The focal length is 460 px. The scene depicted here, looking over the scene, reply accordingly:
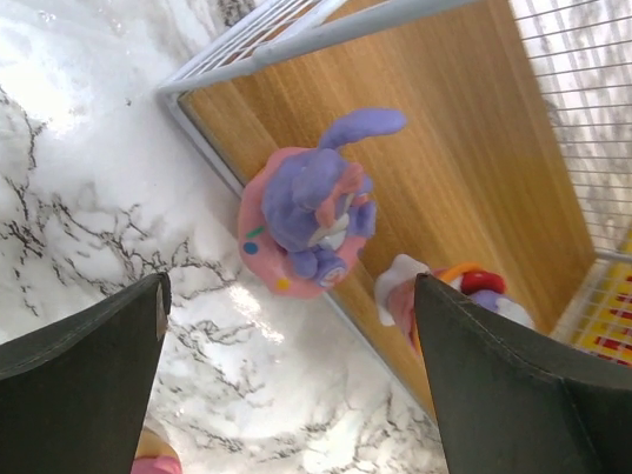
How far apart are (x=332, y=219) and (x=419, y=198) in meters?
0.11

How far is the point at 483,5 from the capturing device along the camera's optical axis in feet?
0.82

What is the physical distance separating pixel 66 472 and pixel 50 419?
1.4cm

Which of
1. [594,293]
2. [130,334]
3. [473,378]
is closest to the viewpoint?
[473,378]

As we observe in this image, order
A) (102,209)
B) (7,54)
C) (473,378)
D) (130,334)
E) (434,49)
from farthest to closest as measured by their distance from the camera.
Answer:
(434,49) → (102,209) → (7,54) → (130,334) → (473,378)

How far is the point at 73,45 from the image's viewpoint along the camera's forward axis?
155mm

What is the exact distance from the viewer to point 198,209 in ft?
0.62

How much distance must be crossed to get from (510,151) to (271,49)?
222 mm

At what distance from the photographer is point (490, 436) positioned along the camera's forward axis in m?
0.09

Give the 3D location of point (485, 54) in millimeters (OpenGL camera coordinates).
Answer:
(95, 102, -256)

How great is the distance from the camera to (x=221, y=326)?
8.06 inches

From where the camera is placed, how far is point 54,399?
8.4cm

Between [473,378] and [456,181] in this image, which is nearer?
[473,378]

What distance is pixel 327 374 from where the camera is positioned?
244 mm

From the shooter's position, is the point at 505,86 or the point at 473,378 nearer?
the point at 473,378

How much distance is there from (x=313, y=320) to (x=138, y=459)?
9.8 cm

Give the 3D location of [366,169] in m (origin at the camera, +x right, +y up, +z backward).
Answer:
(0.024, 0.032, -0.221)

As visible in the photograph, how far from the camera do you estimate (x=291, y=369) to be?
23.0cm

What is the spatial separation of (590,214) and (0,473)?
41.1cm

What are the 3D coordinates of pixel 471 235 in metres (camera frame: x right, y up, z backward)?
(0.092, 0.001, -0.273)

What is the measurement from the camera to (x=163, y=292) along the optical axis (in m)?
0.15

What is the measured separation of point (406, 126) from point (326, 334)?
11.3 centimetres

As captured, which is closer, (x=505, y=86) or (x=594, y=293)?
(x=505, y=86)
